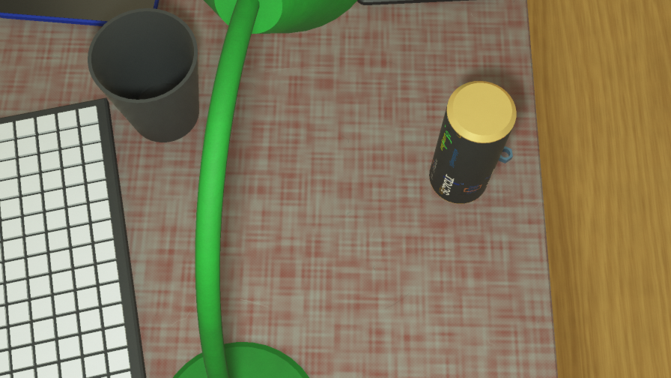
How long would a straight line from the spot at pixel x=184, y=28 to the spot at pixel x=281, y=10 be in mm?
About 239 millimeters
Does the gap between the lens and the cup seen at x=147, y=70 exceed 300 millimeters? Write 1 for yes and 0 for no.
1
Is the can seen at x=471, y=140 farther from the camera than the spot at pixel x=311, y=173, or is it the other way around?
The spot at pixel x=311, y=173
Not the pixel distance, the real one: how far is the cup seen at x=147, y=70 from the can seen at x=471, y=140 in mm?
About 317 millimeters
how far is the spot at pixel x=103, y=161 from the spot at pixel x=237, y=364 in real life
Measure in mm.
About 222 millimeters
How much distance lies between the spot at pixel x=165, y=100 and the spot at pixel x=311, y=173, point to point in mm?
About 153 millimeters
